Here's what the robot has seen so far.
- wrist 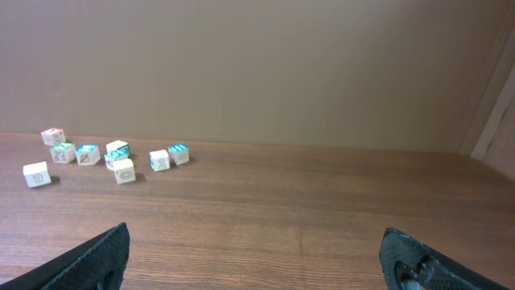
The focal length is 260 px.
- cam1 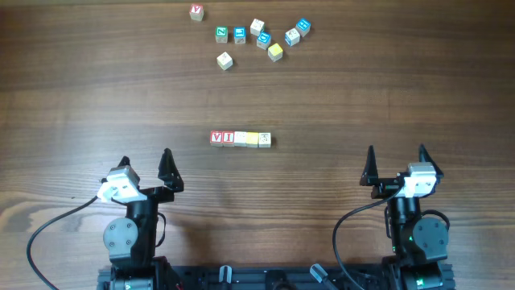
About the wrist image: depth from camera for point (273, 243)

Its depth is about 35.1 centimetres.

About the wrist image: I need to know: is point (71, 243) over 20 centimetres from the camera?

Yes

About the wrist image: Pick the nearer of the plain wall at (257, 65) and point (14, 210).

Looks like point (14, 210).

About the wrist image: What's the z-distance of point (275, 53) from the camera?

Its depth is about 55.7 centimetres.

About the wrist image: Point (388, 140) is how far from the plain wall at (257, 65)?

37.3 centimetres or so.

